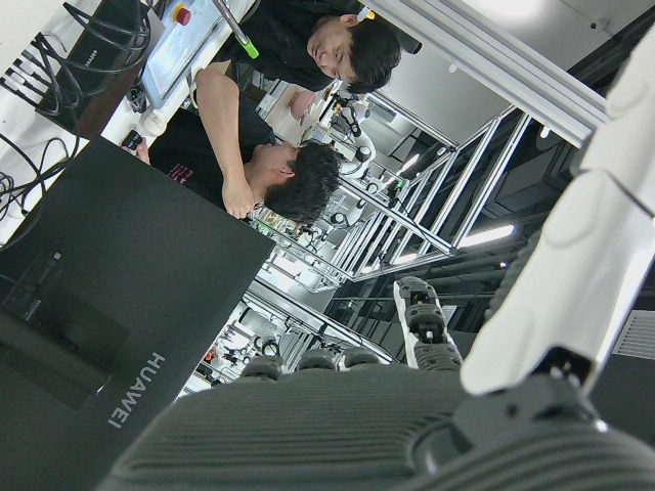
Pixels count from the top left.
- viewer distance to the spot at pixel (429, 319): 191 mm
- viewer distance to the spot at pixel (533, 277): 80 mm
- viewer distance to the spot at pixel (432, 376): 99 mm
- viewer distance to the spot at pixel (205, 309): 652 mm
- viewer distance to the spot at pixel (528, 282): 81 mm
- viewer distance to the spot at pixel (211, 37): 1065 mm
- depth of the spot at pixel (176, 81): 1037 mm
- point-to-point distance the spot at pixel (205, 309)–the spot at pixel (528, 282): 612 mm
